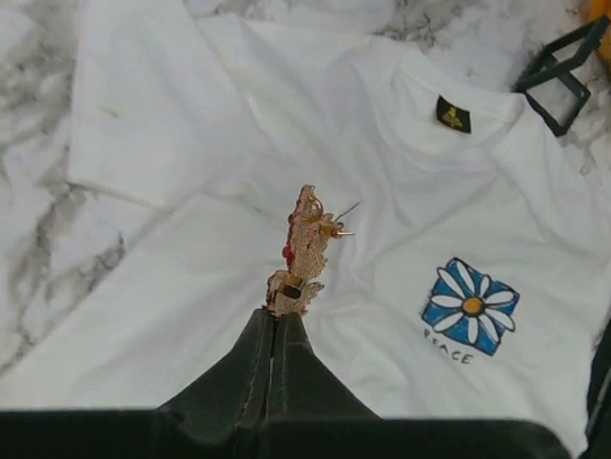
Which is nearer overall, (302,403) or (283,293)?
(302,403)

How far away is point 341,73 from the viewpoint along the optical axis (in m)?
0.466

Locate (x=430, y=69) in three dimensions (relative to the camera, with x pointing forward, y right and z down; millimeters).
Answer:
(510, 122, -156)

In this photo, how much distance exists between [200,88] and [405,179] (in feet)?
0.625

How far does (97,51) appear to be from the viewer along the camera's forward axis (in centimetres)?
41.5

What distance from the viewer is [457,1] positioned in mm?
548

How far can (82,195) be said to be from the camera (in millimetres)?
390

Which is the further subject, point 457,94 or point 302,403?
point 457,94

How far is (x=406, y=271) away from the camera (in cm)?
45.2

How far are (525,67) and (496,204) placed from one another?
6.92 inches

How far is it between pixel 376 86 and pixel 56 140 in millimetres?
280

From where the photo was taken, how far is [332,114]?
1.479ft

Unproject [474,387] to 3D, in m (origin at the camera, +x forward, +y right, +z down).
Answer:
(0.436, 0.147, 0.137)

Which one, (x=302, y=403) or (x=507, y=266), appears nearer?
(x=302, y=403)

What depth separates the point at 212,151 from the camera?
0.416 m

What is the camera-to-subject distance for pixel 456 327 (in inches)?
17.74

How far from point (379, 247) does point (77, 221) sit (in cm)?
24.4

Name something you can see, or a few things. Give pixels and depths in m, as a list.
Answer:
- shirt (270, 199): 0.411 m
- brooch (304, 251): 0.146 m
